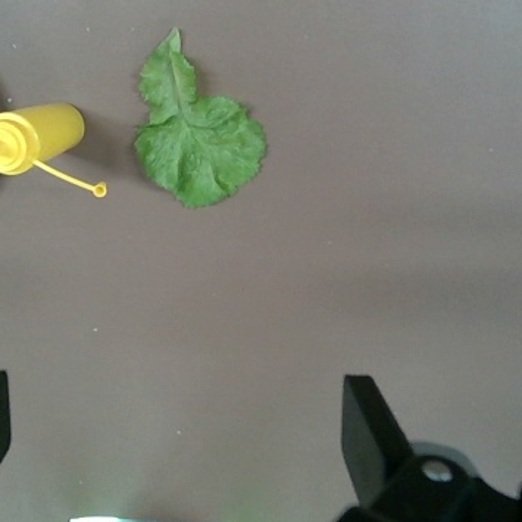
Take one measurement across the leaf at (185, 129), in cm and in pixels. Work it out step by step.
True size ≈ 14.4 cm
Edge pixels: (141, 78), (237, 189)
Size in pixels = sqrt((237 - 141)^2 + (189 - 78)^2) = 147 px
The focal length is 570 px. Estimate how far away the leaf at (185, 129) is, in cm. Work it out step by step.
Distance from the camera = focal length * true size / size in pixels = 570 * 14.4 / 147 = 55.8 cm
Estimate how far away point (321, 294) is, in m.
0.596
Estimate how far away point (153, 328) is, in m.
0.610
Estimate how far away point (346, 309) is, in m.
0.599
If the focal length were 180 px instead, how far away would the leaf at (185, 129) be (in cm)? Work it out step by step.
Distance from the camera = focal length * true size / size in pixels = 180 * 14.4 / 147 = 17.6 cm
